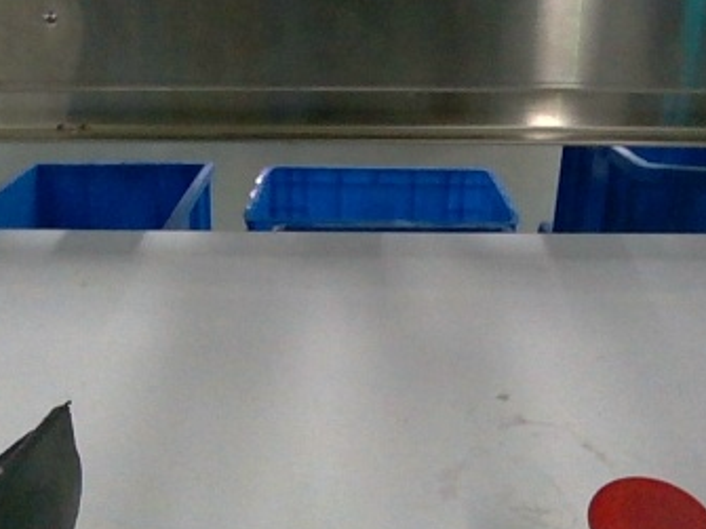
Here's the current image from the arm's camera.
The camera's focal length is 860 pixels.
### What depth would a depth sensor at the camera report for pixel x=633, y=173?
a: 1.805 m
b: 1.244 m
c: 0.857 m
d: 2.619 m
c

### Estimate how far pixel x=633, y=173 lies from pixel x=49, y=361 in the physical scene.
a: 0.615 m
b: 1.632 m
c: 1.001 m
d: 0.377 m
a

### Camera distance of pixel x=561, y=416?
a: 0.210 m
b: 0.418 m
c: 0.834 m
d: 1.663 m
b

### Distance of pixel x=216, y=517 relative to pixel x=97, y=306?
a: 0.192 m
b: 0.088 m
a

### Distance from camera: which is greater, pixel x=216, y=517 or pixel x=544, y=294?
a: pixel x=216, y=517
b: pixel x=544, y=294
b

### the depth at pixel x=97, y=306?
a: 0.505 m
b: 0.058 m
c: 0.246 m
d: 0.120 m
a

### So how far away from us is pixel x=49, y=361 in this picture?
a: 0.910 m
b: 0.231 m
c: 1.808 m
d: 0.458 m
d

